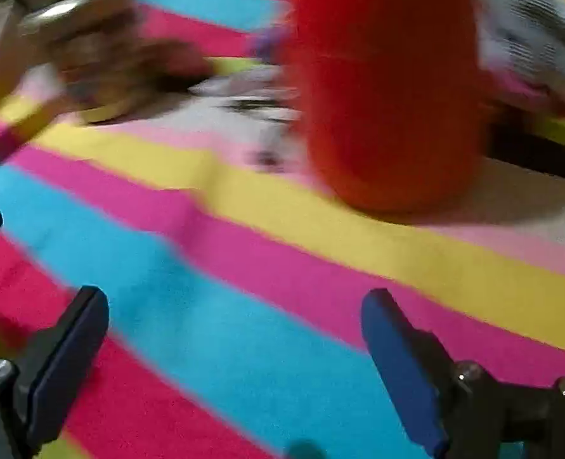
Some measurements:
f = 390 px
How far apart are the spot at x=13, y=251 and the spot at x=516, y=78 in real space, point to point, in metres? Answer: 0.421m.
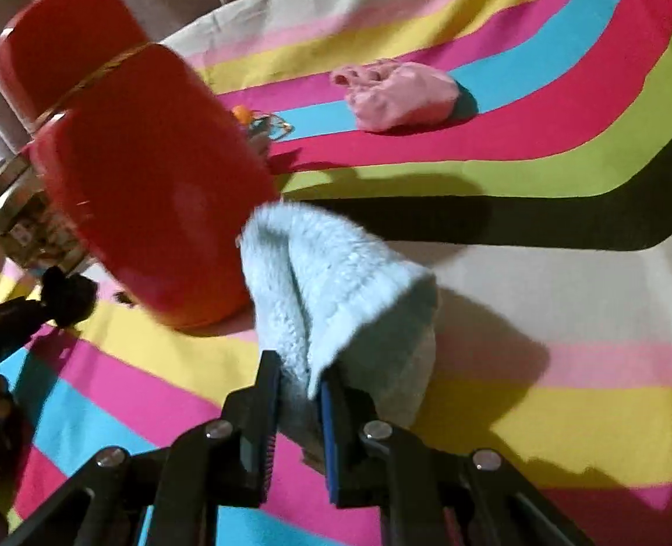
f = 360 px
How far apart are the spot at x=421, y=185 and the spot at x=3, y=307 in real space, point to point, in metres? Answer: 0.370m.
